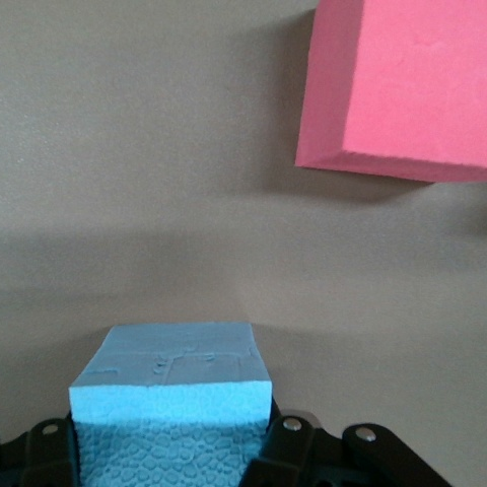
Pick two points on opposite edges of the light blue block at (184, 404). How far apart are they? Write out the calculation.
True size ≈ 5.6 cm
Endpoints: (71, 404), (270, 404)
Apparent size = 270 - 71 = 199 px
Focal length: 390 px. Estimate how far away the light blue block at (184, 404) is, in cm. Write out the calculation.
Depth = focal length × true size / apparent size = 390 × 5.6 / 199 = 11.0 cm
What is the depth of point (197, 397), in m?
0.109
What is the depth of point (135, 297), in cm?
16.8
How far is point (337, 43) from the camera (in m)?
0.115
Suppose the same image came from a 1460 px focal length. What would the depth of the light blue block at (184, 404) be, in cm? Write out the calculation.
Depth = focal length × true size / apparent size = 1460 × 5.6 / 199 = 41.1 cm
